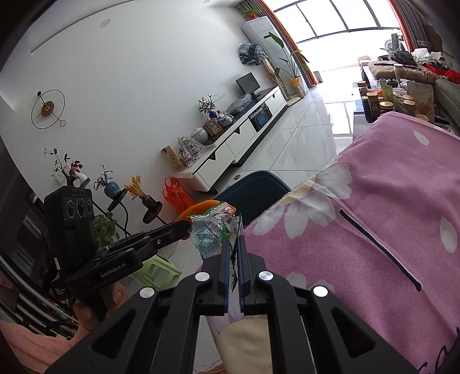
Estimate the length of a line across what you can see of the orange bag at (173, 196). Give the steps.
Actual span ≈ 20.9 cm
Edge pixels: (167, 202), (184, 188)
Span in pixels = √((184 - 167)² + (202 - 188)²) = 22 px
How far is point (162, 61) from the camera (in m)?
1.47
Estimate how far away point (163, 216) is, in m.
1.72
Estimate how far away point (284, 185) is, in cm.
32.7
